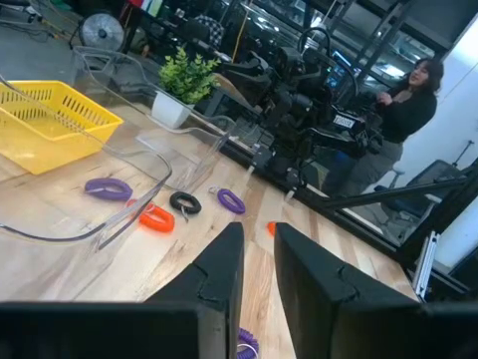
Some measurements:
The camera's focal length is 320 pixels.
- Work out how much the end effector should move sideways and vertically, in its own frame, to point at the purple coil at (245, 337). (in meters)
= 0.003 to the right, then 0.193 down
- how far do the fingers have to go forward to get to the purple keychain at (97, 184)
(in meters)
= 0.287
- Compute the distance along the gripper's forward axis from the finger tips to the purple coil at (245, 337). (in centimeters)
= 14.7
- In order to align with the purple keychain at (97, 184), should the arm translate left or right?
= left
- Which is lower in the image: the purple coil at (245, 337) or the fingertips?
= the purple coil at (245, 337)
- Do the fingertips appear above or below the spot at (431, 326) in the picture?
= above
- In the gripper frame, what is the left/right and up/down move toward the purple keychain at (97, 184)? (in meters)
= 0.182 to the left, then 0.087 down
